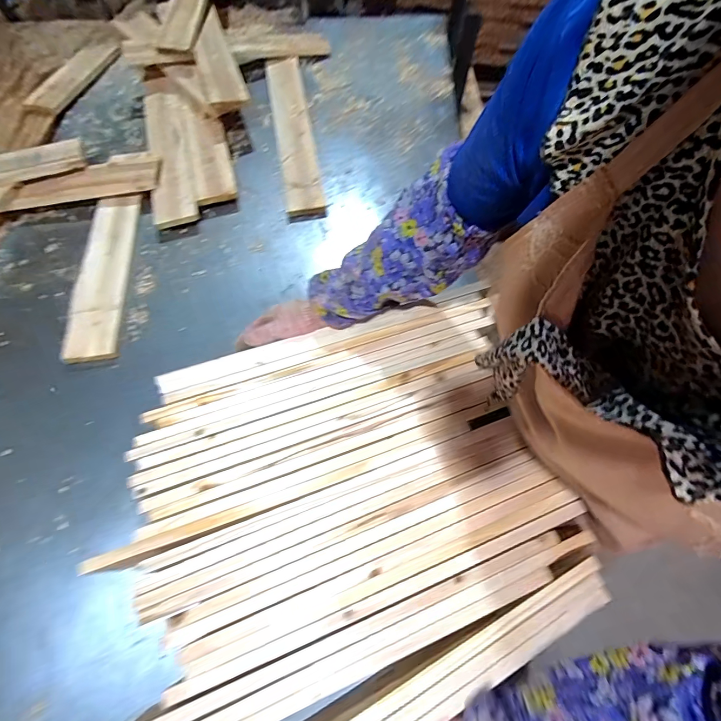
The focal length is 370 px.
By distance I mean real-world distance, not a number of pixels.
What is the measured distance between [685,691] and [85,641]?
0.604 meters

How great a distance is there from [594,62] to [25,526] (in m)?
0.760

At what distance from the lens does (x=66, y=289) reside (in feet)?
2.209

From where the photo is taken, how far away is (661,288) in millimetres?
197

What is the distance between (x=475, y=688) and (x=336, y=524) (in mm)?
208

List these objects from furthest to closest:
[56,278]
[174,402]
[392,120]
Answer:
[392,120] > [56,278] > [174,402]

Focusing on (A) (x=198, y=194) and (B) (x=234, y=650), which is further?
(A) (x=198, y=194)

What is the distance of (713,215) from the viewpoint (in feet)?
0.544

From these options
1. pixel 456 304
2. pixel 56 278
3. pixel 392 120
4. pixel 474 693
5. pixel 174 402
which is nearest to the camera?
pixel 474 693

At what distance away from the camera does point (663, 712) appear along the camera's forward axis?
252 mm

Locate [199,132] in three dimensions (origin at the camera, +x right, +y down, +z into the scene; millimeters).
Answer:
(-344, -487, 790)

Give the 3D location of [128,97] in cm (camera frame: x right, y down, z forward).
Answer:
(-56.2, -63.8, 89.9)

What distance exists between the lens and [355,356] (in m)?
0.530

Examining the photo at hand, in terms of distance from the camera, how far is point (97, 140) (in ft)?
2.782

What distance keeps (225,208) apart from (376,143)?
361 mm

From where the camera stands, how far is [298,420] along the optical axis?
0.494 m

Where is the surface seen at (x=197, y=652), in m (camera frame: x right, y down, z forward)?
(-0.171, 0.306, 0.388)

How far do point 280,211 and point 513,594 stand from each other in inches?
28.92

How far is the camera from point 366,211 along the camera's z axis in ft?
2.411

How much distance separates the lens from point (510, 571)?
0.415 metres

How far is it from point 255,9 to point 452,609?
1.360 meters

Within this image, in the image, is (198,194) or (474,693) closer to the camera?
(474,693)

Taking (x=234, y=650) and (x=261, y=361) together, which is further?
(x=261, y=361)
